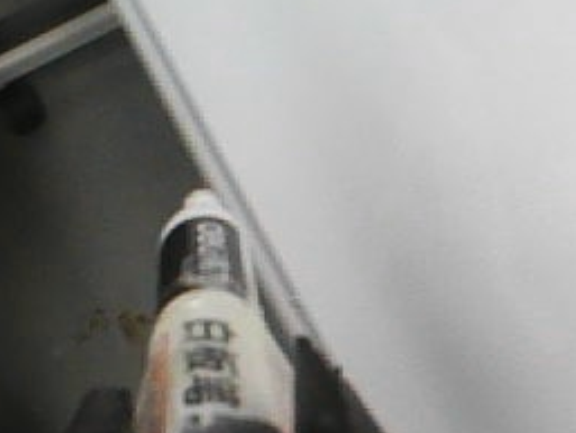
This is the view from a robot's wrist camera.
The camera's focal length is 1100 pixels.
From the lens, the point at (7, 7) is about 1144 millimeters away.
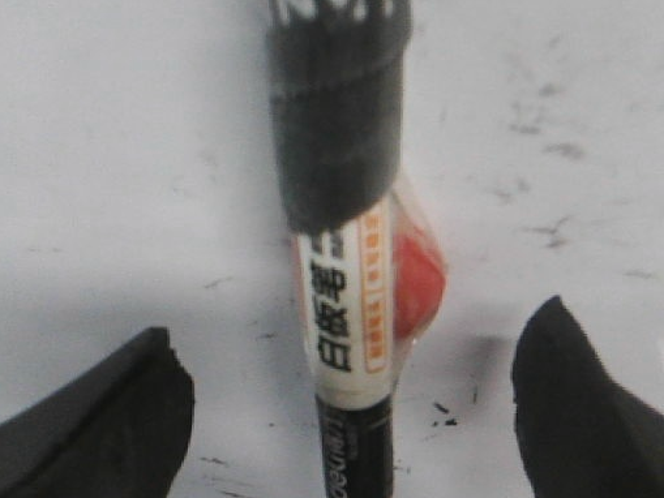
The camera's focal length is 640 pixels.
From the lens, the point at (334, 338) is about 108 millimeters away.
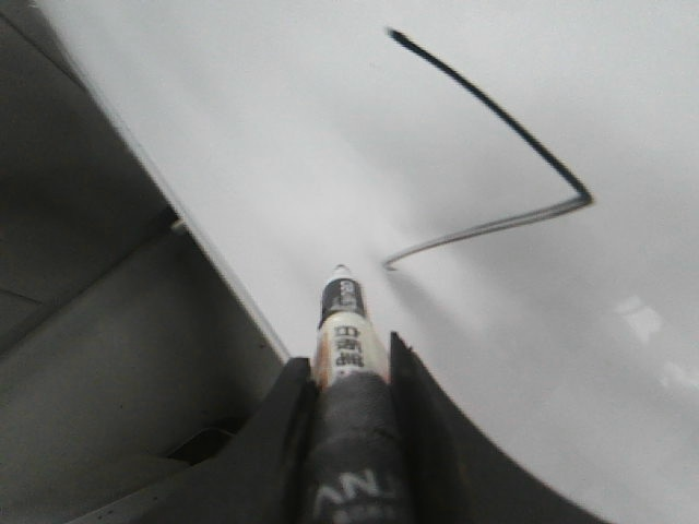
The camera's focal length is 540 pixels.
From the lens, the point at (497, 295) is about 203 millimeters away.
